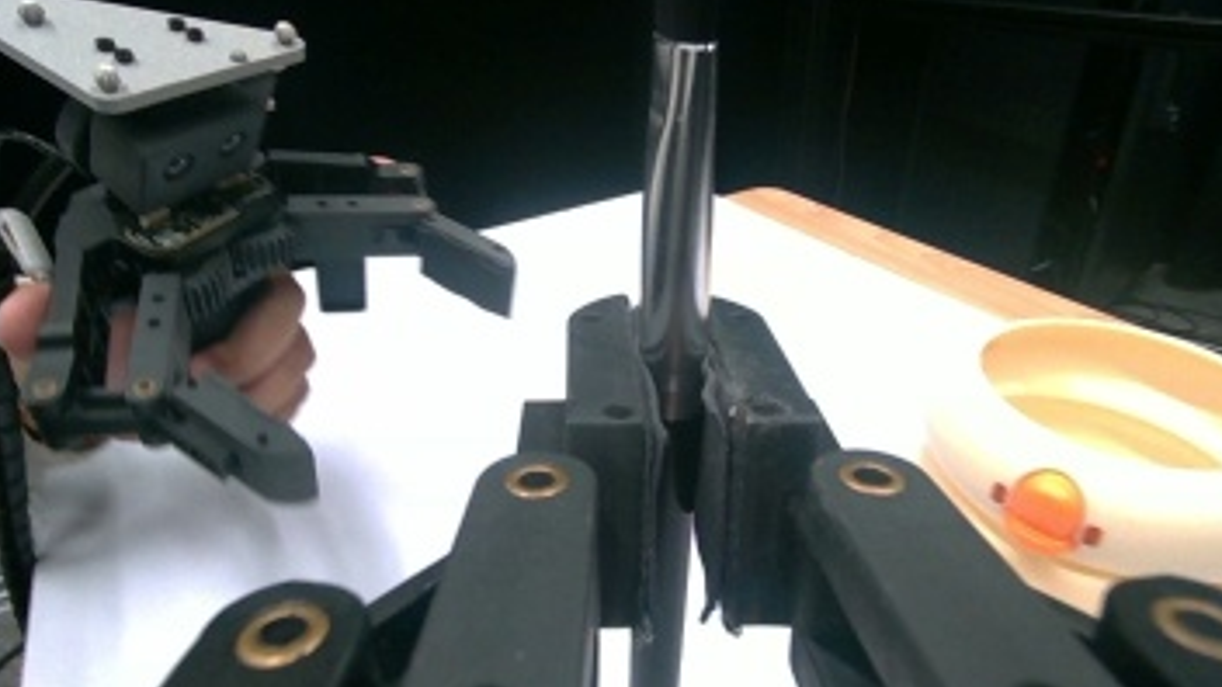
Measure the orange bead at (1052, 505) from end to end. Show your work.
Physical size ≈ 1.9 cm
Edges: (1024, 534), (1075, 482)
Apparent size = sqrt((1075 - 1024)^2 + (534 - 482)^2) = 73 px
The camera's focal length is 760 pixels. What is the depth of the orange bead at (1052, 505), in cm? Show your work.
Depth = focal length * physical size / apparent size = 760 * 1.9 / 73 = 19.8 cm
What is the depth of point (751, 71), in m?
1.48
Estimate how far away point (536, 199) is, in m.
1.25
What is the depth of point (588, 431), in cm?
7.6
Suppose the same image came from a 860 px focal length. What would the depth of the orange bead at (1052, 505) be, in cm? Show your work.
Depth = focal length * physical size / apparent size = 860 * 1.9 / 73 = 22.4 cm
